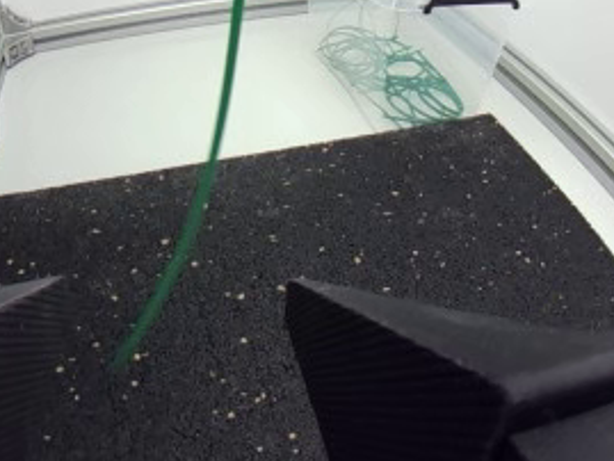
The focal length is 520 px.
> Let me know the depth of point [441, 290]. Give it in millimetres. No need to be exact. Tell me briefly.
Approximately 413 millimeters.
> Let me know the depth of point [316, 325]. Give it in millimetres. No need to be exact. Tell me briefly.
Approximately 104 millimeters.
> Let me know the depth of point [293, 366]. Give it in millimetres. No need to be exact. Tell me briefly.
Approximately 359 millimeters.
